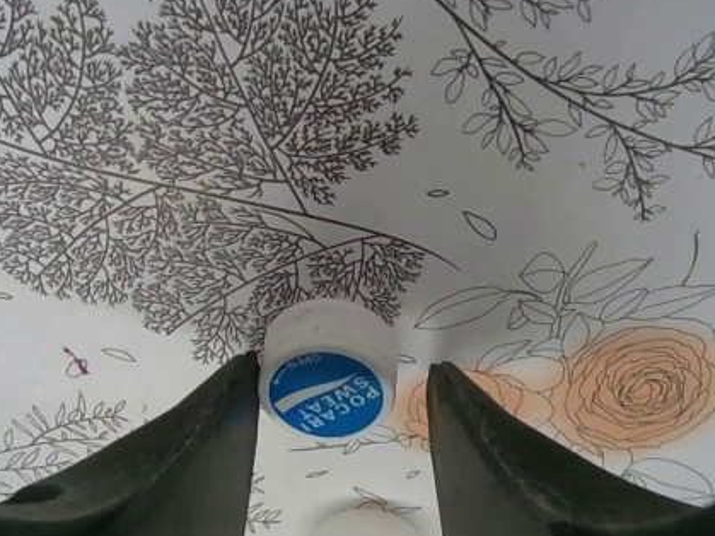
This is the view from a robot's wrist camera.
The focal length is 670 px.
The distance from the camera to the floral table located at (620, 84) is 11.9 cm.
Out of the point at (99, 465) and the blue-topped cap located at (326, 388), the one further from the camera is the blue-topped cap located at (326, 388).
The distance from the camera to the point at (89, 465) comes out to 8.6 cm.
From the viewpoint, the point at (321, 96) is farther than the point at (154, 441) by approximately 2.9 cm.
From the lens, the point at (205, 400) is about 11.3 cm away.
The depth of the point at (430, 75) is 11.9 cm.
